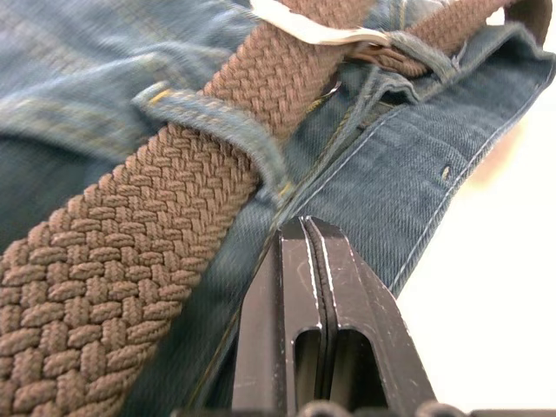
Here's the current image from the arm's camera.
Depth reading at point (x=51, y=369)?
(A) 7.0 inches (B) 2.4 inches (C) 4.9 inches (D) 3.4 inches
(B) 2.4 inches
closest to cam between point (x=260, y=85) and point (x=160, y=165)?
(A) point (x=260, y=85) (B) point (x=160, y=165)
(B) point (x=160, y=165)
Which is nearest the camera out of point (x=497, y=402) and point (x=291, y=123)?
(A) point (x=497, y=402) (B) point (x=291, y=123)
(A) point (x=497, y=402)
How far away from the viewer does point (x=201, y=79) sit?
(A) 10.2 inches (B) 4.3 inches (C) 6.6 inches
(B) 4.3 inches
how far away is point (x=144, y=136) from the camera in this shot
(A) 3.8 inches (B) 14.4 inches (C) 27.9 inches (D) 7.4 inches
(A) 3.8 inches
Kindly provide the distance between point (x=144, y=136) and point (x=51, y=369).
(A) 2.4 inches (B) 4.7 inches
(A) 2.4 inches
